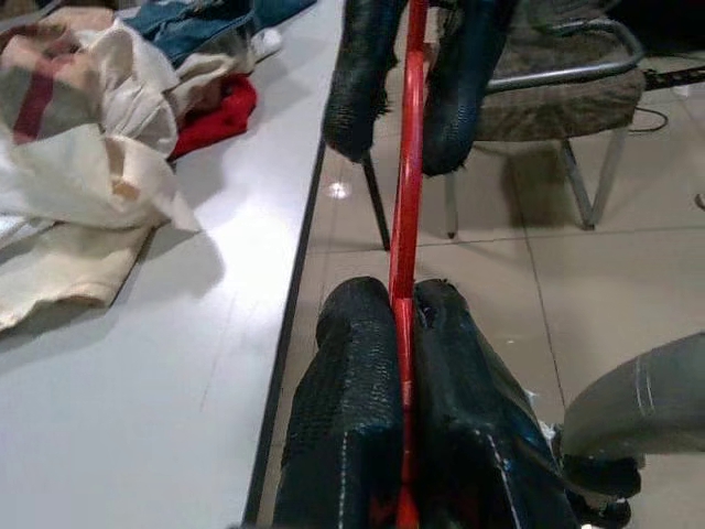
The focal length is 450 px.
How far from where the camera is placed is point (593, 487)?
57.4 centimetres

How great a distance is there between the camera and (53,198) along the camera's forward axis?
1.140 ft

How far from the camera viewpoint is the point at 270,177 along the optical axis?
0.406 metres

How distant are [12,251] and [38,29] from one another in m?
0.202

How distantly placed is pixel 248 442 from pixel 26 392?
0.172 m

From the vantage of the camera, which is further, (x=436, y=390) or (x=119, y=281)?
(x=119, y=281)

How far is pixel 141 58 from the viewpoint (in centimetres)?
40.3

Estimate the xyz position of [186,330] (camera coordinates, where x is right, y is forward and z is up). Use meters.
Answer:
(-0.118, 0.311, -0.042)

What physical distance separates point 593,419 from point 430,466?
536mm

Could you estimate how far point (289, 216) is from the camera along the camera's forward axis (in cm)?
36.6

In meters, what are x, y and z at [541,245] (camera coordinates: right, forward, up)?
(0.483, 1.165, 0.065)

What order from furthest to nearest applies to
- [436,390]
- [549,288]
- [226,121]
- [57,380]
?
[549,288], [226,121], [57,380], [436,390]

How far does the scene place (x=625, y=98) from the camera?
871 mm

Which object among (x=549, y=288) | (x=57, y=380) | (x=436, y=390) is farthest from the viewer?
(x=549, y=288)

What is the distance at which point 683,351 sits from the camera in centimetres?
40.4

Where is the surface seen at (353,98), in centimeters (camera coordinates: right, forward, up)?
(-0.1, 12.5, 4.8)

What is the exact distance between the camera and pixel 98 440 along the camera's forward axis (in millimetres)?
273

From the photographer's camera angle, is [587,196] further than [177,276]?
Yes

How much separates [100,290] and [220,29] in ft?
1.020

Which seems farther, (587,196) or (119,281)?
(587,196)

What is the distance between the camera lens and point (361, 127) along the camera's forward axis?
12.7 centimetres

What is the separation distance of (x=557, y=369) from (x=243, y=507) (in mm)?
874
